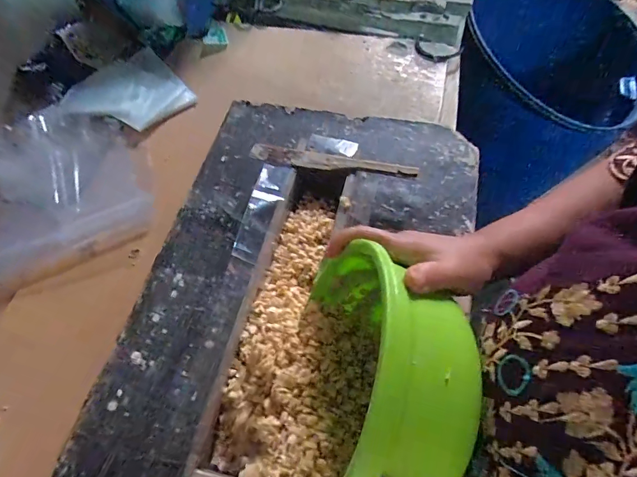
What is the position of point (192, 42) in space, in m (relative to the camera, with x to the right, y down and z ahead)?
(-0.238, -0.370, 0.757)

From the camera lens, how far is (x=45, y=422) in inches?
17.13

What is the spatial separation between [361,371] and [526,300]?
180 millimetres

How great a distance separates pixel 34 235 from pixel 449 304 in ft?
1.89

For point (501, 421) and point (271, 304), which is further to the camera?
point (271, 304)

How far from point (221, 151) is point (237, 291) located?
0.778ft

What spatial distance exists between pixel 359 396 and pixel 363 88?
0.51m

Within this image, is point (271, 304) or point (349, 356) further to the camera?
point (271, 304)

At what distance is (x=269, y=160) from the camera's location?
528 mm

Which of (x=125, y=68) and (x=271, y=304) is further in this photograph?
(x=125, y=68)

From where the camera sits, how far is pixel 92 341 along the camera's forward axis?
490mm

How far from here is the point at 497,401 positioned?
9.44 inches

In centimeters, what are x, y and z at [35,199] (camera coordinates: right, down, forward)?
(-42.5, -5.8, 60.5)

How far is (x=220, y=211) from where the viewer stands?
1.791 feet

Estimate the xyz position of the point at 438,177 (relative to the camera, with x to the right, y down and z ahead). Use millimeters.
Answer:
(169, -85, 553)

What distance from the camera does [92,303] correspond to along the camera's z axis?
1.679ft

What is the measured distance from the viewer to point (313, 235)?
49.3 centimetres

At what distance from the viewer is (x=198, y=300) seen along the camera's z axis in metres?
0.48

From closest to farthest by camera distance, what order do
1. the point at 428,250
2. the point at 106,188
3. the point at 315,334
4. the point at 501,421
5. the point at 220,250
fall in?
the point at 501,421 → the point at 428,250 → the point at 315,334 → the point at 220,250 → the point at 106,188

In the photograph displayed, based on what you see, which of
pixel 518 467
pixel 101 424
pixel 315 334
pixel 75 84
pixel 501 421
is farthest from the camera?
pixel 75 84

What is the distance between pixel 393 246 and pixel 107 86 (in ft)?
2.16

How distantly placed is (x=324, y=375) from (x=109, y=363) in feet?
0.83

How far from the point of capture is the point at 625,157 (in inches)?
12.57
